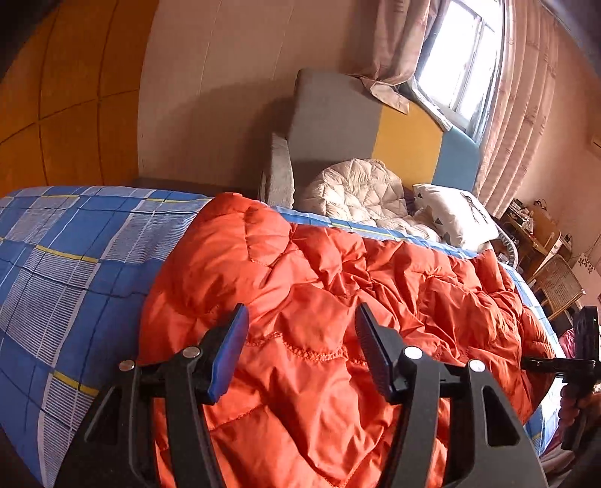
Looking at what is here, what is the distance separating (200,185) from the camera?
1.329 m

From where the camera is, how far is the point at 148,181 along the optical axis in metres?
1.250

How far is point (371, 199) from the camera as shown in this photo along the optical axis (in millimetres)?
810

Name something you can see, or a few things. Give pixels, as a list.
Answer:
- plaid-sheeted bed [68, 263]

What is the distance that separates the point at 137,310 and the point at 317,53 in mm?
1302

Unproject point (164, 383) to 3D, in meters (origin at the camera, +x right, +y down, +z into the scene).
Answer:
(-0.046, 0.045, 0.059)

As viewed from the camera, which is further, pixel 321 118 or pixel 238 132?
pixel 238 132

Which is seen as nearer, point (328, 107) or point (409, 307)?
point (409, 307)

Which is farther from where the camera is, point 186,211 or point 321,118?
point 321,118

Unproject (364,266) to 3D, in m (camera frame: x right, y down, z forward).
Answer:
(0.064, 0.015, 0.222)

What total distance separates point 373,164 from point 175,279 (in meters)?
0.938

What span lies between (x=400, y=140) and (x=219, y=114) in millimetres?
952

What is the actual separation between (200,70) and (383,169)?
3.566ft

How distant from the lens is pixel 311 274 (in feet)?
0.621

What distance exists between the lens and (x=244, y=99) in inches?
40.15

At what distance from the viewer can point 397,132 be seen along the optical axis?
0.883m

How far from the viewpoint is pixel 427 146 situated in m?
0.923

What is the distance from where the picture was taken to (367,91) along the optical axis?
801 mm
